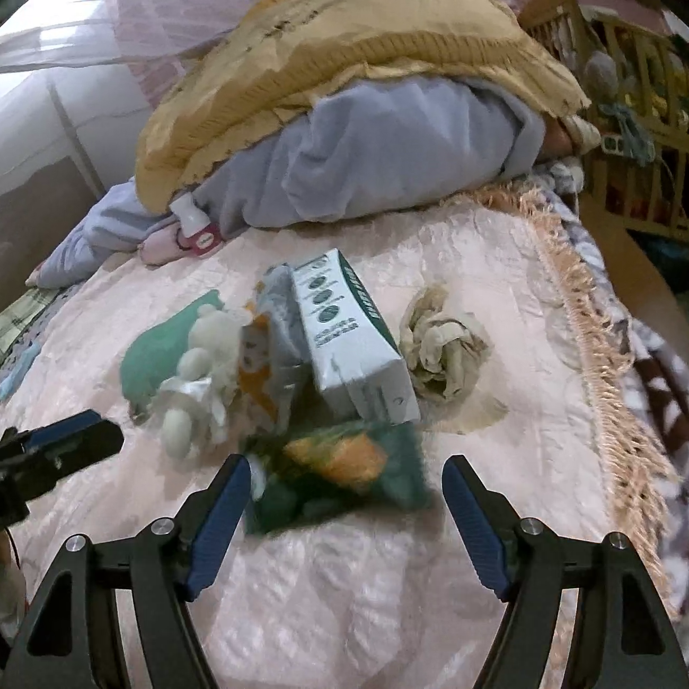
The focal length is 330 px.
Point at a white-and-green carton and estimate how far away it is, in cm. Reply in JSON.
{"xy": [360, 369], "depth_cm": 12.8}
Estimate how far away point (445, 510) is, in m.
0.120
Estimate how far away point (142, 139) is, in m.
0.386
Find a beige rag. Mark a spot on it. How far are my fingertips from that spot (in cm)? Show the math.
Where the fingertips would meet: at (343, 466), depth ≈ 12.9 cm
Beige rag: at (445, 347), depth ≈ 13.0 cm
Forward = object depth - fingertip depth = 13.0 - 12.9 = 0.1 cm
Right of the fingertips ≈ 4.2 cm
Down from the fingertips ≈ -4.8 cm
Distance = √(forward² + right² + down²) = √(0.1² + 4.2² + (-4.8)²) = 6.4 cm
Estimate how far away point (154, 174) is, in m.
0.401
